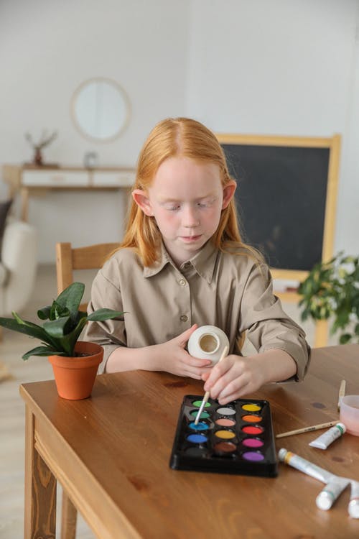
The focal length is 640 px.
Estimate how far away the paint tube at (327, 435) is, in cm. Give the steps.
Edges: (311, 447), (343, 424)
Real size ≈ 6.0 cm
Size in pixels = √((343 − 311)² + (447 − 424)²) = 39 px
Depth = focal length × real size ÷ size in pixels = 640 × 6.0 ÷ 39 = 98.5 cm
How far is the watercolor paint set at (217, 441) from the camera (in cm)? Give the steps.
Edges: (174, 437), (274, 437)
Real size ≈ 14.5 cm
Size in pixels = 274 − 174 = 100 px
Depth = focal length × real size ÷ size in pixels = 640 × 14.5 ÷ 100 = 92.8 cm
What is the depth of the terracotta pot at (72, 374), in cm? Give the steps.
Edges: (77, 341), (77, 400)
Real size ≈ 9.8 cm
Size in pixels = 400 − 341 = 59 px
Depth = focal length × real size ÷ size in pixels = 640 × 9.8 ÷ 59 = 106.3 cm
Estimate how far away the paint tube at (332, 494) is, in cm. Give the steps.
Edges: (343, 478), (319, 509)
Real size ≈ 4.9 cm
Size in pixels = √((343 − 319)² + (509 − 478)²) = 39 px
Depth = focal length × real size ÷ size in pixels = 640 × 4.9 ÷ 39 = 80.4 cm
